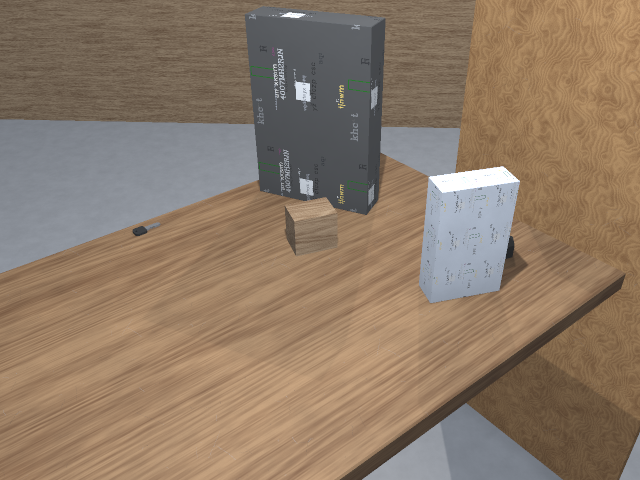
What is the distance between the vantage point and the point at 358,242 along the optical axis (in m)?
0.872

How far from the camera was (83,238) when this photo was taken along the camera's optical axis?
8.113ft

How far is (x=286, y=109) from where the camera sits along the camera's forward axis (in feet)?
2.942

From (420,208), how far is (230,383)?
0.446m

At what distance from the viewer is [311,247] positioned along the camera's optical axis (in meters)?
0.846

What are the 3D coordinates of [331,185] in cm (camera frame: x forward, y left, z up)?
(93.3, -1.8, 8.6)

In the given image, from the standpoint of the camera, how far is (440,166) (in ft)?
9.667

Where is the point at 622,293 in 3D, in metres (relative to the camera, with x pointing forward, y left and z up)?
(1.173, -0.598, -0.106)

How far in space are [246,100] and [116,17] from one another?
80.3 cm

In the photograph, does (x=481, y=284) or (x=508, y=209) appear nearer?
(x=508, y=209)

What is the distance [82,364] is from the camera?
0.678 metres

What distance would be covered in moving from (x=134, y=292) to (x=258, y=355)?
8.33 inches

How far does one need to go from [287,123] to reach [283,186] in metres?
0.114

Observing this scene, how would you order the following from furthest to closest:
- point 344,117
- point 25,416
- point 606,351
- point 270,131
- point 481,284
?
point 606,351 → point 270,131 → point 344,117 → point 481,284 → point 25,416

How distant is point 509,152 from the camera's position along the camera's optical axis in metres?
1.270

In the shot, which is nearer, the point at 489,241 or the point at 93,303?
the point at 489,241

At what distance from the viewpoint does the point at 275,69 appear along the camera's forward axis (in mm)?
869
